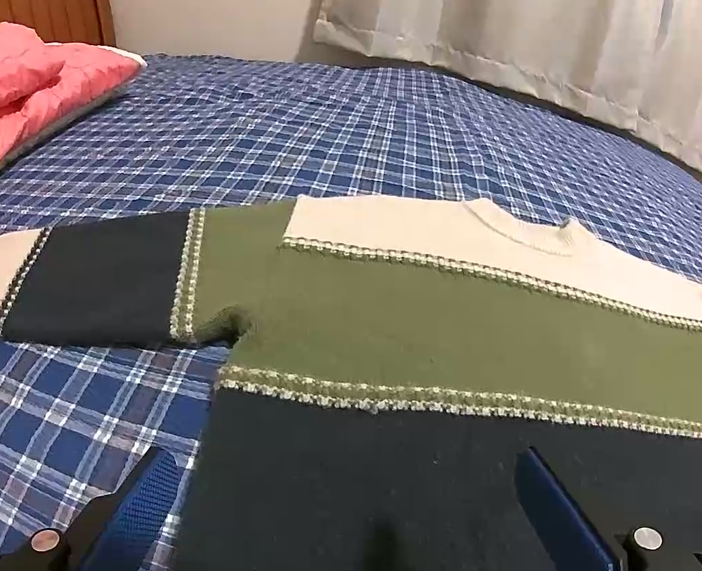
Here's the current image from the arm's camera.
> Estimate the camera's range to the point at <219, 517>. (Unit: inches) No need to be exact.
Approx. 6 inches.
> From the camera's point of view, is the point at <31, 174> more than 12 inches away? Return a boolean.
True
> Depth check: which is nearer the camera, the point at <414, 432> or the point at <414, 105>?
The point at <414, 432>.
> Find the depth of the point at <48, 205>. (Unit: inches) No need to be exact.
Approx. 14 inches.
